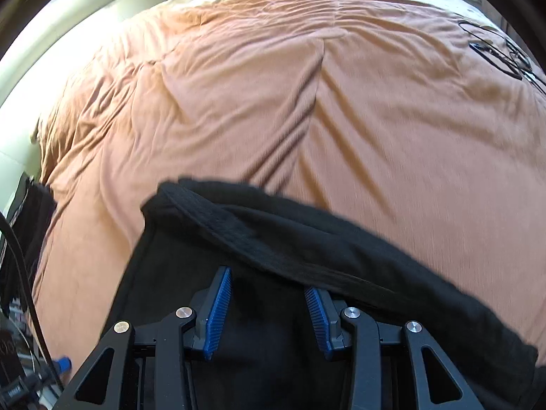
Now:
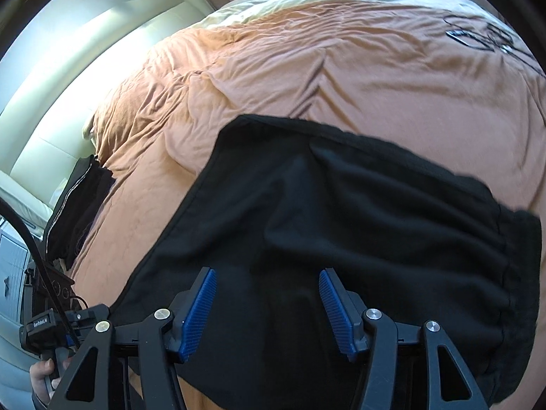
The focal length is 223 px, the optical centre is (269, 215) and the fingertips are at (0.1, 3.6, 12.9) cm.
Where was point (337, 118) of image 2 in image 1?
[347, 166]
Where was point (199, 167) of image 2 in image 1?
[135, 231]
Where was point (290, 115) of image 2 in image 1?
[269, 157]
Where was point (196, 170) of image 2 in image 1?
[129, 235]
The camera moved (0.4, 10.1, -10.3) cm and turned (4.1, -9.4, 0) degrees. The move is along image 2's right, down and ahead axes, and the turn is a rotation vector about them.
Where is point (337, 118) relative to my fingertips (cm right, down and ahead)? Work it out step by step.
Same point in image 1: (347, 166)
Lens distortion: too large to triangulate
Depth ≈ 26.3 cm
Right of the camera ≈ 8.9 cm
Down from the camera ≈ -12.7 cm
From the fingertips = (right, down, depth) − fingertips = (8.9, -12.7, 26.3) − (0.1, 3.6, 12.9) = (8.8, -16.3, 13.4) cm
Would the fingertips close on that exact spot? no
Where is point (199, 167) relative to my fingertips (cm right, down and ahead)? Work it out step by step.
Same point in image 1: (135, 231)
Lens distortion: noticeable, but triangulation still works here
With the camera's turn undone = (135, 231) rotated by (-4.1, 9.4, 0) degrees = (180, 245)
Disparity in y = 245 − 167 = 78 px
Pixels from centre = 245 − 215 = 30 px
Depth = (focal length × move down − pixels from centre × move ahead) / disparity = (223 × 10.1 − 30 × (-10.3)) / 78 = (2252.3 − (-309)) / 78 = 2561.3 / 78 = 32.8 cm
Right of the camera ≈ -10.8 cm
Down from the camera ≈ -7.3 cm
From the fingertips = (right, down, depth) − fingertips = (-10.8, -7.3, 32.8) − (0.1, 3.6, 12.9) = (-10.9, -10.9, 19.9) cm
Would the fingertips close on that exact spot? no
